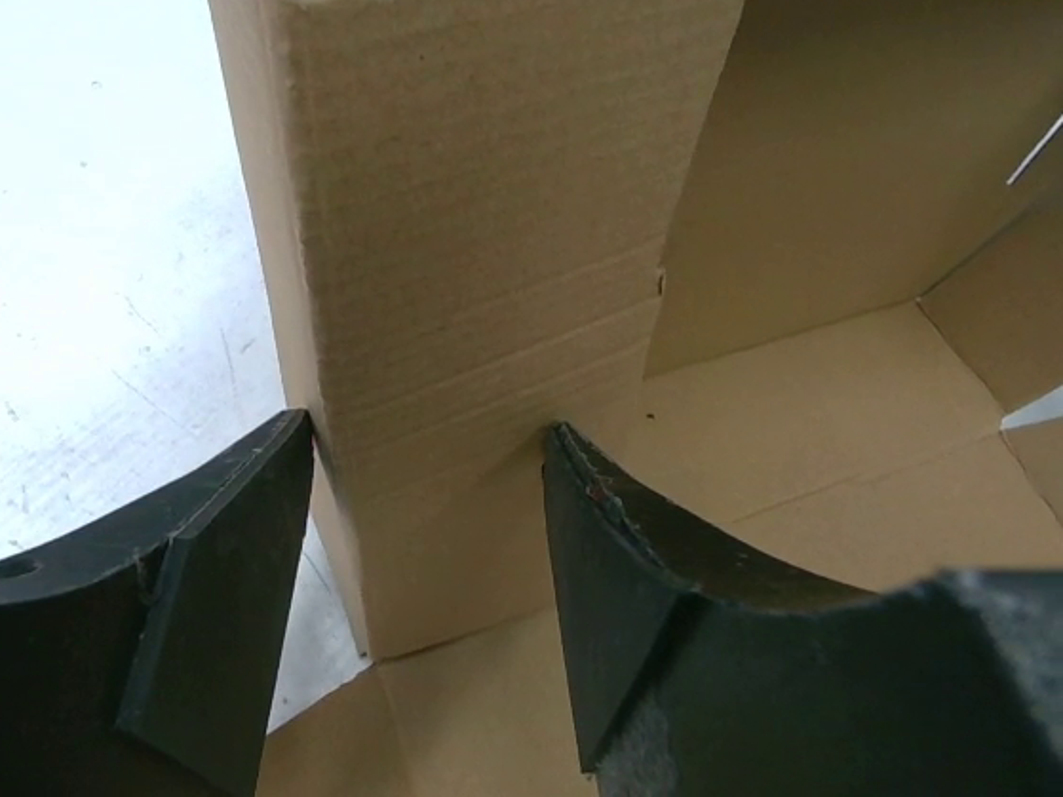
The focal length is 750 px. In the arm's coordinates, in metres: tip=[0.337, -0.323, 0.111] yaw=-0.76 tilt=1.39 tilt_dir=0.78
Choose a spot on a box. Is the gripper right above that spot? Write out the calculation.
Box: at (474, 73)
Where the gripper would land: (425, 435)
Gap right in the picture ≈ -0.005 m (measured in the arm's xy plane; from this camera angle, the point appears right of the landing spot)
Gap up in the picture ≈ 0.009 m
Picture right, in the arm's axes = (cos(yaw), sin(yaw)) = (cos(-0.76), sin(-0.76)) = (0.725, -0.689)
Picture up, in the arm's axes = (-sin(yaw), cos(yaw)) = (0.689, 0.725)
Move = gap right * picture right + gap up * picture up = -0.005 * (0.725, -0.689) + 0.009 * (0.689, 0.725) = (0.003, 0.010) m
Target = tip + move = (0.337, -0.323) + (0.003, 0.010) = (0.340, -0.313) m
Distance to move = sqrt(0.003^2 + 0.010^2) = 0.010 m
Lined up (within 0.02 m)? 0.010 < 0.02, so yes
